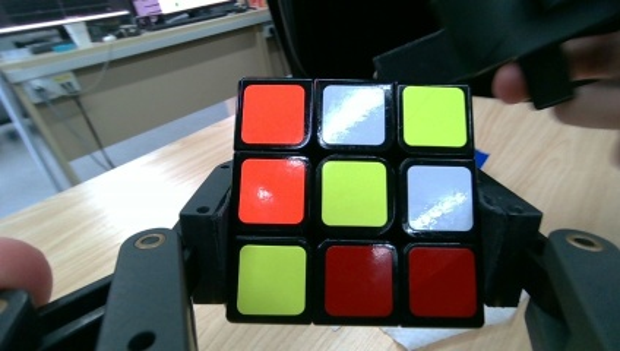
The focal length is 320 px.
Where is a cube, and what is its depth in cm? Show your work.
Pixel: (354, 201)
Endpoints: (230, 199), (476, 205)
Apparent size = √((476 - 230)² + (205 - 199)²) = 246 px
Real size ≈ 6.1 cm
Distance from the camera = focal length · real size / apparent size = 320 · 6.1 / 246 = 7.9 cm
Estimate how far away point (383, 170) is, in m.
0.08
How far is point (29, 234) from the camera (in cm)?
34.4
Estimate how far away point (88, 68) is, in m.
1.29
